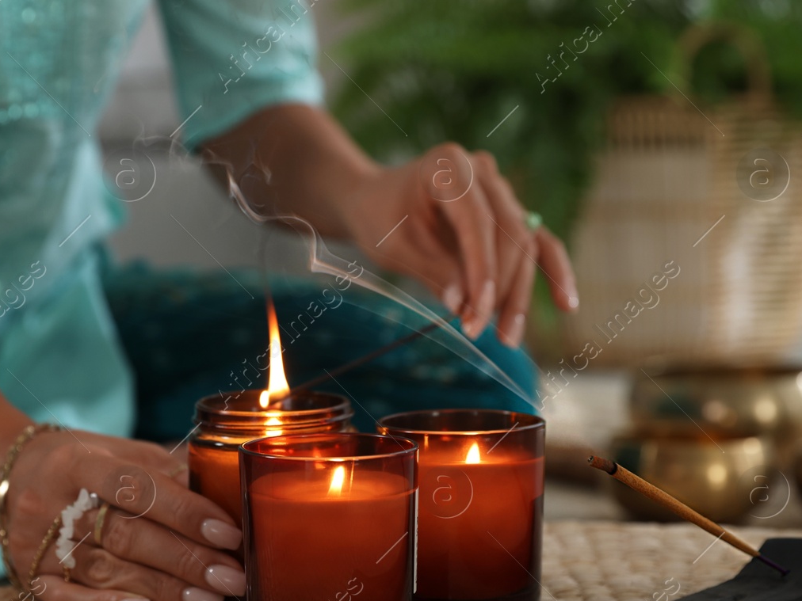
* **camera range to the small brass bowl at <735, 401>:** 128.2 cm.
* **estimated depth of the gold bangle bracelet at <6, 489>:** 78.6 cm.
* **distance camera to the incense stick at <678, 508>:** 72.3 cm.
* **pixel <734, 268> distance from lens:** 184.8 cm.
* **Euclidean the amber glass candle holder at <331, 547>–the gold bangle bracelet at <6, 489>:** 18.4 cm.
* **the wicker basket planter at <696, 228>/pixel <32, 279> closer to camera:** Pixel <32, 279>.
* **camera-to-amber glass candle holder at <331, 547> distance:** 66.7 cm.
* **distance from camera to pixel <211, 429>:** 73.8 cm.
